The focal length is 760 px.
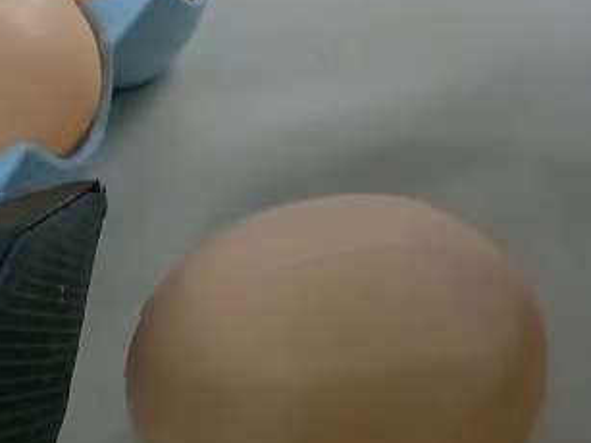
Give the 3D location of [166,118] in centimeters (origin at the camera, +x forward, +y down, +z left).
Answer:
(15.6, -2.1, 2.7)

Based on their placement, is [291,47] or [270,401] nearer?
[270,401]

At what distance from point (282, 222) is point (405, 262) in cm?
1.7

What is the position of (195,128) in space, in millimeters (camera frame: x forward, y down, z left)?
(152, -19, 20)

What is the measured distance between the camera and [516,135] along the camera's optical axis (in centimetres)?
13.5

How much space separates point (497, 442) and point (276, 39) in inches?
4.28

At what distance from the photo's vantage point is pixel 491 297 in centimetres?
8.5

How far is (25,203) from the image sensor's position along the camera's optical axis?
94 millimetres

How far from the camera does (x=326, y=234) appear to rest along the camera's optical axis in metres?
0.090

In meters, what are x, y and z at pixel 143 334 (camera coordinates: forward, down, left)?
(0.095, 0.014, 0.019)

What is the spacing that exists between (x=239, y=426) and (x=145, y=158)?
79 millimetres

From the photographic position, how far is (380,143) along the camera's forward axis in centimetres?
14.0

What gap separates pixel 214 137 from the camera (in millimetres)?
149

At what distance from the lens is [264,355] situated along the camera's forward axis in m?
0.083

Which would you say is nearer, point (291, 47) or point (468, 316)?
point (468, 316)

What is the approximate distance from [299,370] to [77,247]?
0.110ft

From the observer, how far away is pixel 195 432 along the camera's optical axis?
0.085m

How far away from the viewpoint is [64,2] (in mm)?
127

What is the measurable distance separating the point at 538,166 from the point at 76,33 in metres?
0.082
